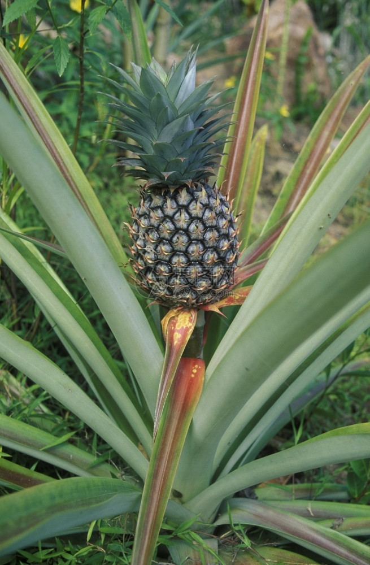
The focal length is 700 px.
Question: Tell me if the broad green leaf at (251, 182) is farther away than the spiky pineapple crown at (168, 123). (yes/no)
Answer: yes

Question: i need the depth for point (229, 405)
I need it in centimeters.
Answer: Close to 70.0 cm.

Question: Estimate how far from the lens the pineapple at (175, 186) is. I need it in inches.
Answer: It's 30.6 in away.

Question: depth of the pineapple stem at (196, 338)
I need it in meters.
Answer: Roughly 0.820 m from the viewpoint.

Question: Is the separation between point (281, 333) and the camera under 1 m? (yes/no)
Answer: yes

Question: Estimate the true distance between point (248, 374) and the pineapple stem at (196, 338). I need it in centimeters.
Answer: The distance is about 18.1 cm.

